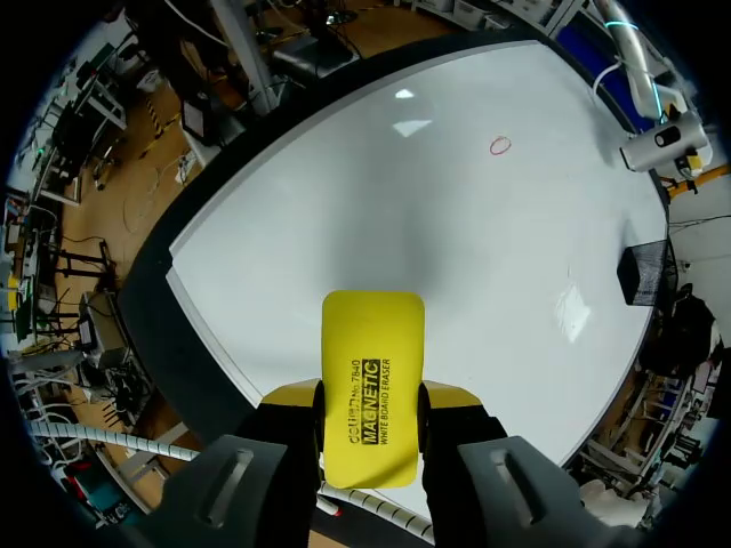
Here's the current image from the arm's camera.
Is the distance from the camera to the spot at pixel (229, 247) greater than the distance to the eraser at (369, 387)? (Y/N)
Y
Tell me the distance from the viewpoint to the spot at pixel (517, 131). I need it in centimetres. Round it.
22 cm
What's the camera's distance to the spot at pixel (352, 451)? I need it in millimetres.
85 mm
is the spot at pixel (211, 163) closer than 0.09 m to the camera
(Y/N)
N
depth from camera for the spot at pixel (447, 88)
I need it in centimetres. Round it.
22 cm
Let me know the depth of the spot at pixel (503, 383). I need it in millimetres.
202 mm
